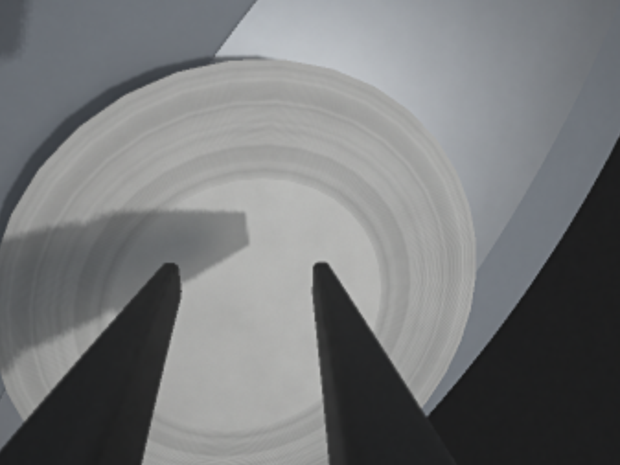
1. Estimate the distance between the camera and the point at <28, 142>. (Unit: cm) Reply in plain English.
It's roughly 18.0 cm from the lens.
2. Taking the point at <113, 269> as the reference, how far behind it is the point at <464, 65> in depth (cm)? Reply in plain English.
My estimate is 4.7 cm.
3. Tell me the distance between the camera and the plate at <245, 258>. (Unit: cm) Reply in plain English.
Looks like 23.3 cm.
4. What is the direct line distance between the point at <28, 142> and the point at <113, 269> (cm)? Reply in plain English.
I get 7.1 cm.
